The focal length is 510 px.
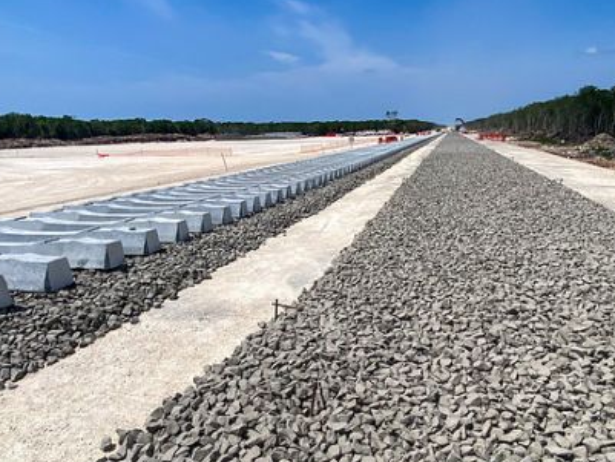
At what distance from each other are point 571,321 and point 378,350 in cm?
241

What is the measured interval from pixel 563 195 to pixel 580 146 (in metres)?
48.8

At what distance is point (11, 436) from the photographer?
4.22 m

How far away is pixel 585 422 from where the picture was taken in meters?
4.07

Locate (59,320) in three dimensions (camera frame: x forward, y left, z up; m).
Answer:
(6.51, 3.35, -1.20)

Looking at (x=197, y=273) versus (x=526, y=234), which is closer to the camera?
(x=197, y=273)

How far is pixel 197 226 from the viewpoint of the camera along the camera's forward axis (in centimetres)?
1256

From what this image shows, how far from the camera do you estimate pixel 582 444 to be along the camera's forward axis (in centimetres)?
381

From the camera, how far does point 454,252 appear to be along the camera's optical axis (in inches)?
402

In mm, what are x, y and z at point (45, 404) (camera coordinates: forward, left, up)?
(4777, 2631, -1737)

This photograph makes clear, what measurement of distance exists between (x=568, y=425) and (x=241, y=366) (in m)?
2.95

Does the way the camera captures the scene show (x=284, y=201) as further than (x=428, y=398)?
Yes

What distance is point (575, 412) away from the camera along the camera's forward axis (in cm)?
423

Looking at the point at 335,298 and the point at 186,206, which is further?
the point at 186,206

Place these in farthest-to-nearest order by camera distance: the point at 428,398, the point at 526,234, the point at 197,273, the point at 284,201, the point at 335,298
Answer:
the point at 284,201
the point at 526,234
the point at 197,273
the point at 335,298
the point at 428,398

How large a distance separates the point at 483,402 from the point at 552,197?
15643 mm

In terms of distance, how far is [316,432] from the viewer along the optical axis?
404 cm

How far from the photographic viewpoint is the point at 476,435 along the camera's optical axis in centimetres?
392

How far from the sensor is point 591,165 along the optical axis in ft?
125

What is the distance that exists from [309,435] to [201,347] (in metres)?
2.62

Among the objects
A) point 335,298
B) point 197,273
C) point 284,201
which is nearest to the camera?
point 335,298

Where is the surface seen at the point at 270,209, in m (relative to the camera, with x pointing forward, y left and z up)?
(16.84, 1.27, 0.67)

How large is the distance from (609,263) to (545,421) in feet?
19.6
